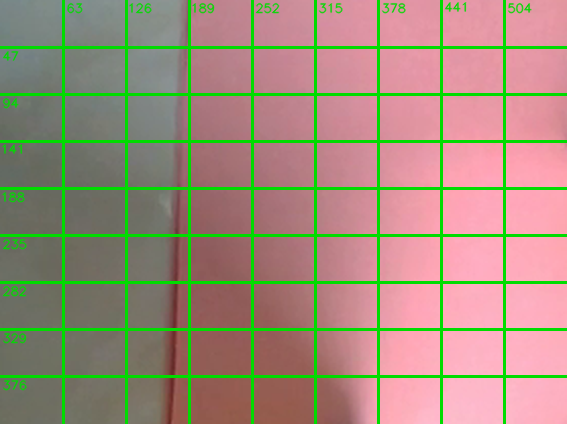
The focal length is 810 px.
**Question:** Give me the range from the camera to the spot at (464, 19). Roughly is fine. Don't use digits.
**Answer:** eight centimetres

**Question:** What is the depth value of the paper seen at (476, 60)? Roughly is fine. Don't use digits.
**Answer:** eight centimetres

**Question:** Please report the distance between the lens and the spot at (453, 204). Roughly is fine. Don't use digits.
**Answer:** nine centimetres

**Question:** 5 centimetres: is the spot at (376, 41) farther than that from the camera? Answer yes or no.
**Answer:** yes

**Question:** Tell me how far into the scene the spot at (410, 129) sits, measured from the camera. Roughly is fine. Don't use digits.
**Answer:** eight centimetres

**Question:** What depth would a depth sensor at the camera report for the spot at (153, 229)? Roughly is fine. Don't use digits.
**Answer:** six centimetres

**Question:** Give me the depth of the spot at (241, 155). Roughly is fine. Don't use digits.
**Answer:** seven centimetres

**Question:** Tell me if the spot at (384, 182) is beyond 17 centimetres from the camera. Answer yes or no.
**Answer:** no

